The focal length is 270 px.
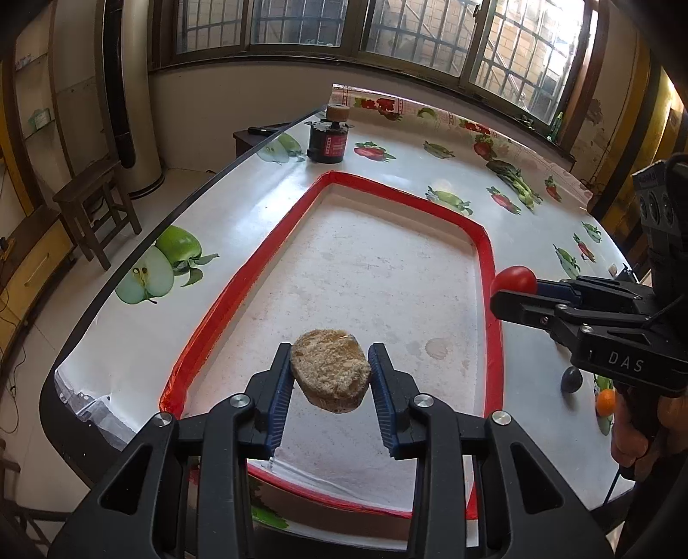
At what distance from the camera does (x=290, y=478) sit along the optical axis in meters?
0.12

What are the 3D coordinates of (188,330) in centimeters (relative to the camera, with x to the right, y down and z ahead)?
(-10.7, 3.6, 17.8)

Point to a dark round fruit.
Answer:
(571, 379)

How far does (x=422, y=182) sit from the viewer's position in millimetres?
385

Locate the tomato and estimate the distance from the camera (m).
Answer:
(514, 278), 0.136 m

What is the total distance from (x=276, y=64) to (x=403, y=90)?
694 mm

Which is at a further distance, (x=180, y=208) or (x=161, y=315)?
(x=180, y=208)

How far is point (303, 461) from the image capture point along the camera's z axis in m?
0.13

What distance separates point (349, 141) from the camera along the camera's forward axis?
0.45 meters

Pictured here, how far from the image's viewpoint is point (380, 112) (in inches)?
20.51

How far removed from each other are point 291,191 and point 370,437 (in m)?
0.28

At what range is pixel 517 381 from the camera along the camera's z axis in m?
0.18

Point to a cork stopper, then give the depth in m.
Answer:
[337,112], 0.322 m

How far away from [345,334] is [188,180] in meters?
2.00

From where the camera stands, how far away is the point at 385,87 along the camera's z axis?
1062 mm

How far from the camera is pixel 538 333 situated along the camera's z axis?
22.4 centimetres

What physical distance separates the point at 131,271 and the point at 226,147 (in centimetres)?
169.6

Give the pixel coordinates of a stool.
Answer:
[87, 179]

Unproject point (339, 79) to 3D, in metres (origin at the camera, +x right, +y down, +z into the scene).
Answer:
(0.047, -1.051, 1.080)

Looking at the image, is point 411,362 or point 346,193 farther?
point 346,193

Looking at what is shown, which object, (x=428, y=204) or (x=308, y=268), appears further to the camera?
(x=428, y=204)
